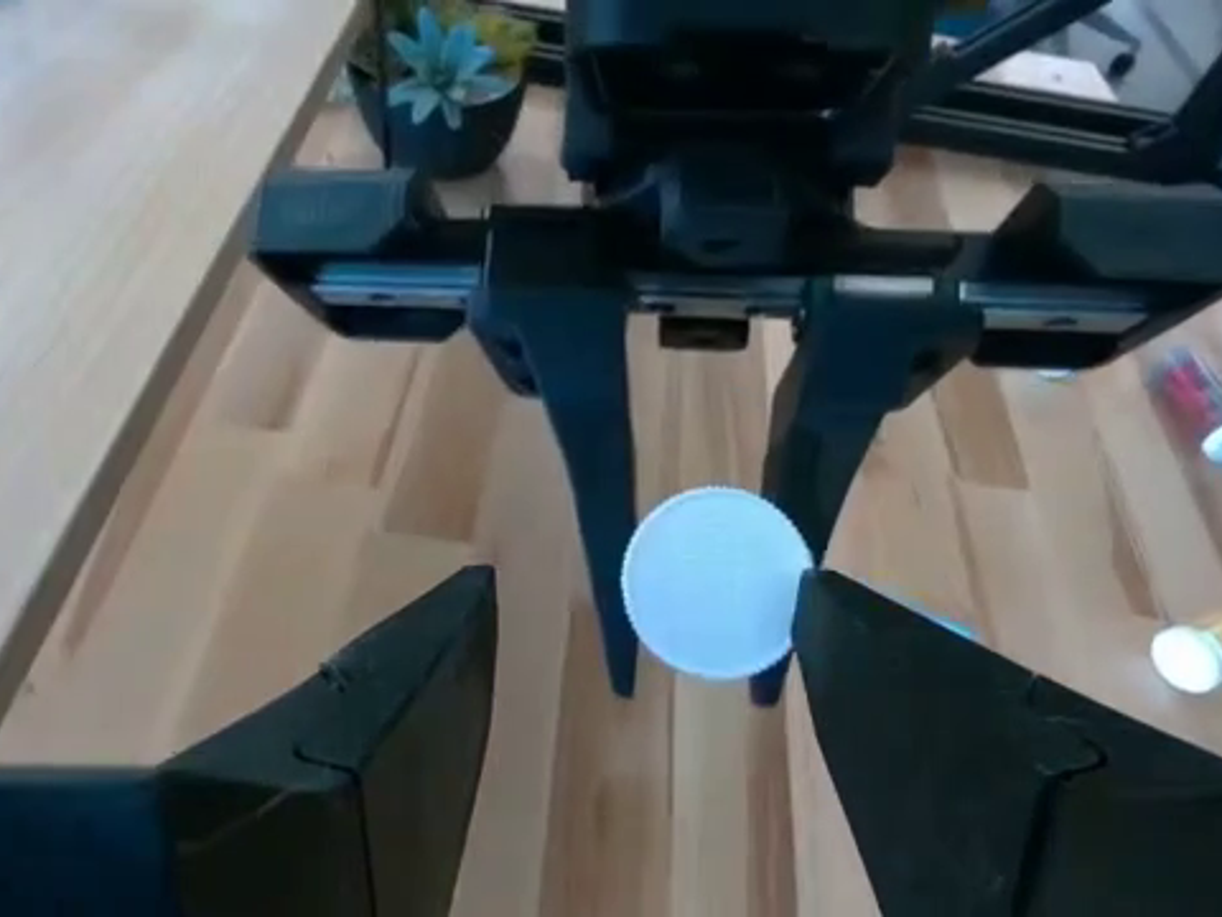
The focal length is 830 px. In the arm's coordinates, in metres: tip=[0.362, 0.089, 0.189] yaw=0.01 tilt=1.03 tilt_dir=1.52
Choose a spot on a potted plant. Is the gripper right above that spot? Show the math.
Potted plant: pixel (444, 62)
Going straight down, the gripper lands at: (657, 632)
Error right in the image ≈ -0.074 m
Error up in the image ≈ 0.369 m
Image right, in the arm's axes = (cos(yaw), sin(yaw)) = (cos(0.01), sin(0.01)) = (1.000, 0.010)
Image up, in the arm's axes = (-sin(yaw), cos(yaw)) = (-0.010, 1.000)
Move = error right · image right + error up · image up = -0.074 · (1.000, 0.010) + 0.369 · (-0.010, 1.000) = (-0.078, 0.368) m
Target = tip + move = (0.362, 0.089) + (-0.078, 0.368) = (0.284, 0.457) m
Distance to move = √((-0.078)² + 0.368²) = 0.376 m
Lined up (within 0.02 m)? 0.376 ≥ 0.02, so no
